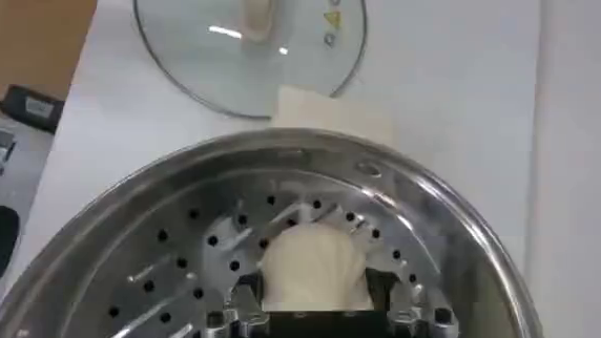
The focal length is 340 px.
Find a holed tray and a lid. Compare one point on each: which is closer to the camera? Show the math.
Holed tray: pixel (173, 283), depth ≈ 22.7 cm
Lid: pixel (245, 53), depth ≈ 40.5 cm
Depths: 22.7 < 40.5
Answer: holed tray
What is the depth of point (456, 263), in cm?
23.4
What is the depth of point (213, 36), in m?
0.40
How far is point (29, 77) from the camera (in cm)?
98.3
